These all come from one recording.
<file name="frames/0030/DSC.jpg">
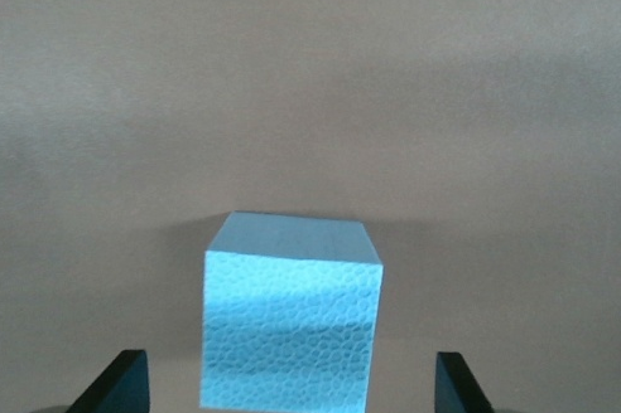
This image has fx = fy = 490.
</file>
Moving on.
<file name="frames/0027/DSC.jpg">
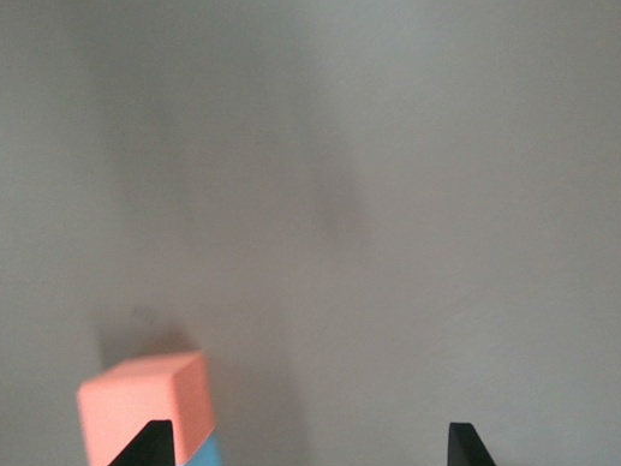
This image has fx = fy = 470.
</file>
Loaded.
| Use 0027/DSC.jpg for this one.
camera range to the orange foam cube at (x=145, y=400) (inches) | 11.3 |
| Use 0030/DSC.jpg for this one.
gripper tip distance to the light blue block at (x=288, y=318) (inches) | 0.8 |
